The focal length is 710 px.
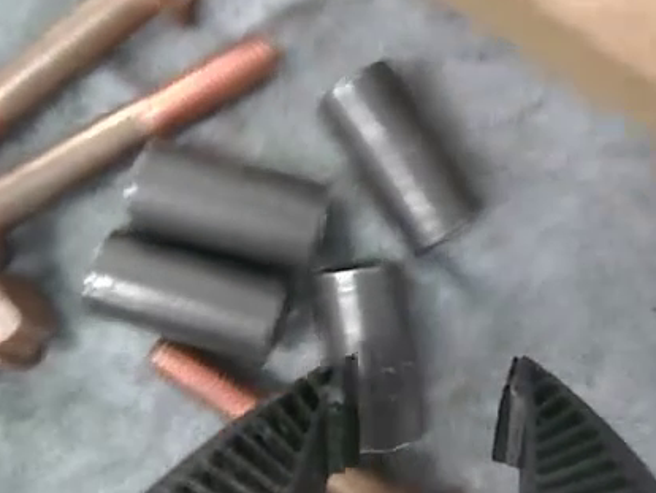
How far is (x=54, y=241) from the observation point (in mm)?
151

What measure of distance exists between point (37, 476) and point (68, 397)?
1.7 cm

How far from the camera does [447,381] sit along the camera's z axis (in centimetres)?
14.4

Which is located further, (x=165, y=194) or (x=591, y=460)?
(x=165, y=194)

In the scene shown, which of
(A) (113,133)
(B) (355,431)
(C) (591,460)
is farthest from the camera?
(A) (113,133)

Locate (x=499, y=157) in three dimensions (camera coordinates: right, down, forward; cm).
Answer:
(3.5, -1.8, 14.5)

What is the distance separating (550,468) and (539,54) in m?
0.081

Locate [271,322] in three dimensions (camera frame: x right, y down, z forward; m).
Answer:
(-0.010, 0.014, 0.132)

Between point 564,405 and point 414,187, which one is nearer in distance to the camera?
point 564,405

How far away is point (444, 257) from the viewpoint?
0.476ft

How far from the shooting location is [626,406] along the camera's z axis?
0.463ft

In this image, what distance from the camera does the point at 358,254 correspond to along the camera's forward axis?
0.479 feet

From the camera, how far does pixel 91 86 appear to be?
15.1cm

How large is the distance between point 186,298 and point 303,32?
0.193 feet

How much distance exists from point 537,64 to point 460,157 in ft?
0.081

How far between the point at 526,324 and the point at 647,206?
0.035 meters

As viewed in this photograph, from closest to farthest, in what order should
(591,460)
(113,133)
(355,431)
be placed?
(591,460) < (355,431) < (113,133)

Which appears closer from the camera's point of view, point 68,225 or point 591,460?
point 591,460

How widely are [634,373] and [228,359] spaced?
0.083 m

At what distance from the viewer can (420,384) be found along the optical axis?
137 millimetres

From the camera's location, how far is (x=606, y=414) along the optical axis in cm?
14.2

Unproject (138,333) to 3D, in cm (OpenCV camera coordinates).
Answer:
(-3.8, 1.8, 14.9)

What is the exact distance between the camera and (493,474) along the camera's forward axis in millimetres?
143
